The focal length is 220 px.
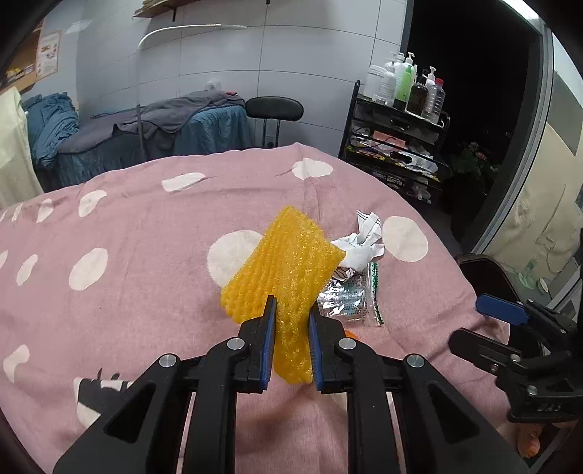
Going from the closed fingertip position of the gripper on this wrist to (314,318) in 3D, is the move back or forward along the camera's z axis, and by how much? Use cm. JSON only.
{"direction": "back", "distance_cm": 3.2}

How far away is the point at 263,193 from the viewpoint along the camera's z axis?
27.6 cm

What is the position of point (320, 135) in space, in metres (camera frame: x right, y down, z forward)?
(0.157, -0.625, 1.165)

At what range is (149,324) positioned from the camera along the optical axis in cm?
15.1

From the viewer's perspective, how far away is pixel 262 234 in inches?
9.33

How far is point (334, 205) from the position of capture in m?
0.270

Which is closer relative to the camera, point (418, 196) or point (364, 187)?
point (364, 187)

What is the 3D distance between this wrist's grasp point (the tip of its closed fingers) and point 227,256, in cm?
10.9

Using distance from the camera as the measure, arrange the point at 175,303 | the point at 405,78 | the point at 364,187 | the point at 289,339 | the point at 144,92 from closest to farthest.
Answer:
1. the point at 289,339
2. the point at 175,303
3. the point at 364,187
4. the point at 405,78
5. the point at 144,92

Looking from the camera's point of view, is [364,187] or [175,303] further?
[364,187]

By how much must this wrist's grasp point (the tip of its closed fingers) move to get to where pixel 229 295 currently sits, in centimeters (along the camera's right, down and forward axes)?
(-4.1, -0.2, 0.9)

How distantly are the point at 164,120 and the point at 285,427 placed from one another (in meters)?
0.882

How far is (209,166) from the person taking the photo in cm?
33.3

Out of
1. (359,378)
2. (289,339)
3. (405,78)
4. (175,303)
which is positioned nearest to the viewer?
(359,378)

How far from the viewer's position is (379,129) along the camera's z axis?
63.5 cm

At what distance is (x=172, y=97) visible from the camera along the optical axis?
1146mm

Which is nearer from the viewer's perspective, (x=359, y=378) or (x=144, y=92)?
(x=359, y=378)

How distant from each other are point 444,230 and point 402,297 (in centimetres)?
196.5

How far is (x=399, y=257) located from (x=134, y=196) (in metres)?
0.373

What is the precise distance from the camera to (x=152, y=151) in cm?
66.0

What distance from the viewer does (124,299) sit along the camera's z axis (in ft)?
0.535

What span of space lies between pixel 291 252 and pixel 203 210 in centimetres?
17.1

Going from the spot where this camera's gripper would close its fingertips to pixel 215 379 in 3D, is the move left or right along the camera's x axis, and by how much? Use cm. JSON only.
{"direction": "left", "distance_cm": 2.4}

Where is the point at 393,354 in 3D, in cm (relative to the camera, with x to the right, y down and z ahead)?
(8.8, 9.5, 16.3)

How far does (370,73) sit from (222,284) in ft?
3.146

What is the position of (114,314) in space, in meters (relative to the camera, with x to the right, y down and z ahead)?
(-0.163, 0.064, 0.151)

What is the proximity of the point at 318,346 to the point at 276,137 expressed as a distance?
4.087 ft
